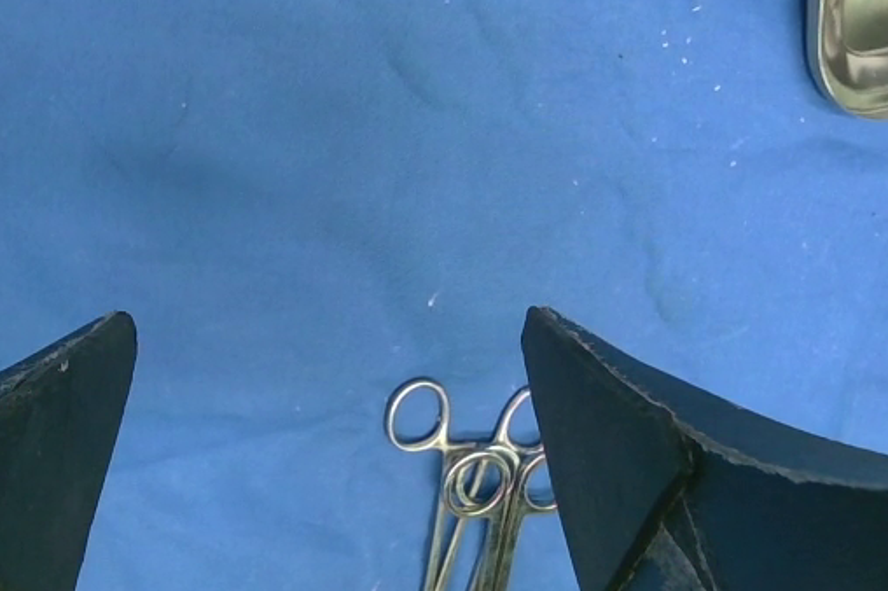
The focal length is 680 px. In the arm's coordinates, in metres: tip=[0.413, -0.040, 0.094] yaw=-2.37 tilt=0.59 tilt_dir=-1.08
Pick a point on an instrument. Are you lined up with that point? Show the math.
Instrument: pixel (502, 506)
Spot straight below the gripper: (296, 219)
Error right in the picture ≈ 0.077 m
Error up in the picture ≈ -0.119 m
Picture right, in the arm's axes = (cos(yaw), sin(yaw)) = (cos(-2.37), sin(-2.37)) = (-0.717, -0.697)
Picture up, in the arm's axes = (-sin(yaw), cos(yaw)) = (0.697, -0.717)
Move = error right · picture right + error up · picture up = 0.077 · (-0.717, -0.697) + (-0.119) · (0.697, -0.717) = (-0.138, 0.032) m
New position = tip + move = (0.413, -0.040) + (-0.138, 0.032) = (0.275, -0.008) m
Distance to move = √((-0.138)² + 0.032²) = 0.142 m
Lined up (within 0.02 m)? 0.142 ≥ 0.02, so no
